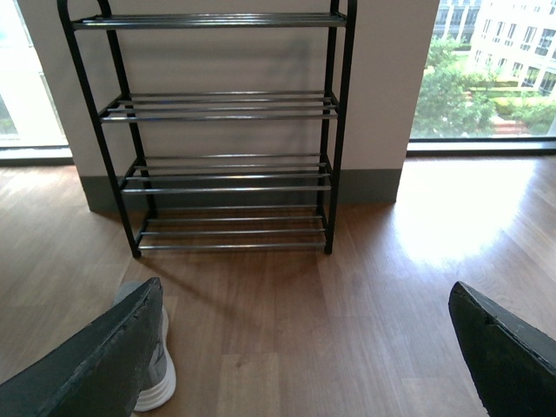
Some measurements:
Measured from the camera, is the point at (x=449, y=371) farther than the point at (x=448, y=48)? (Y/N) N
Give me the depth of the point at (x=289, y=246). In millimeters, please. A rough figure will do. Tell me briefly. The point at (x=289, y=246) sits about 880 mm away.
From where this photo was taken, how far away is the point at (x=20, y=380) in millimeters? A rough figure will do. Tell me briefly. I'd estimate 61 mm.
